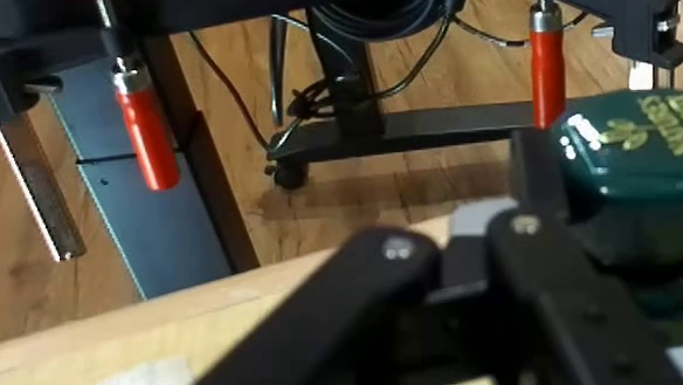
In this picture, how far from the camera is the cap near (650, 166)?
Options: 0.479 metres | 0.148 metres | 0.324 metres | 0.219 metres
0.148 metres
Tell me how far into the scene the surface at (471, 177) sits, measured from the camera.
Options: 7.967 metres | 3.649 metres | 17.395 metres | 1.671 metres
1.671 metres
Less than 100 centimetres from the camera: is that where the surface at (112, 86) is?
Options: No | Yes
Yes
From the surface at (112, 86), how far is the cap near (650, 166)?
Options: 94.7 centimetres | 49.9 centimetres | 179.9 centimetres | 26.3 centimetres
49.9 centimetres
